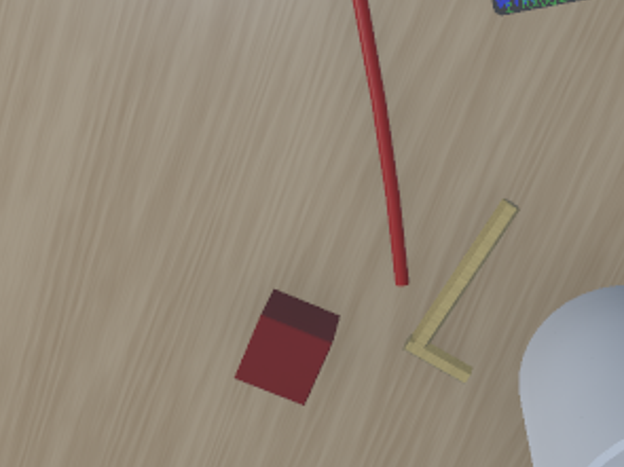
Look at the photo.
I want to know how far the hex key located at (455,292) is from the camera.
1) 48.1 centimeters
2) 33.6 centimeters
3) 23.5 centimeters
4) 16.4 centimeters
2)

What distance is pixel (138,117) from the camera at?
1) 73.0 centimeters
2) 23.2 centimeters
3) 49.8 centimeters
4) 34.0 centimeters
4)

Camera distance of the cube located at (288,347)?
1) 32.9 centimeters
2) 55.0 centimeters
1)

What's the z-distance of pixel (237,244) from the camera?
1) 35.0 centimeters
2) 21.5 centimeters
1)

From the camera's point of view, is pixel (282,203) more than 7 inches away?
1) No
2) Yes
2)

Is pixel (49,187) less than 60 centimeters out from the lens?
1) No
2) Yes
2)

